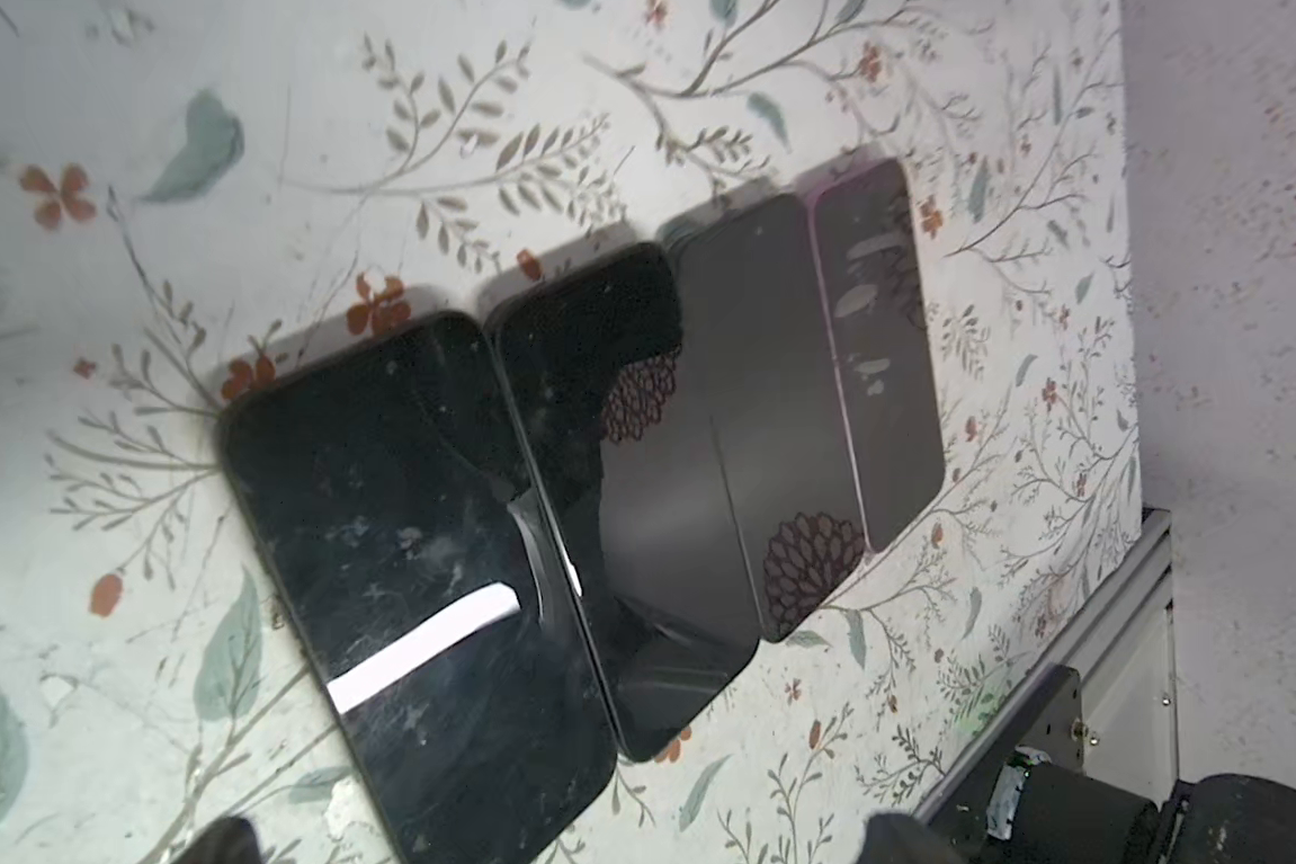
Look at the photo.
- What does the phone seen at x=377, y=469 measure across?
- Close to 72 mm.
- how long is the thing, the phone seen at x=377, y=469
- I'd guess 145 mm.
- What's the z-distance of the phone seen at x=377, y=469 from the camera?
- Close to 183 mm.
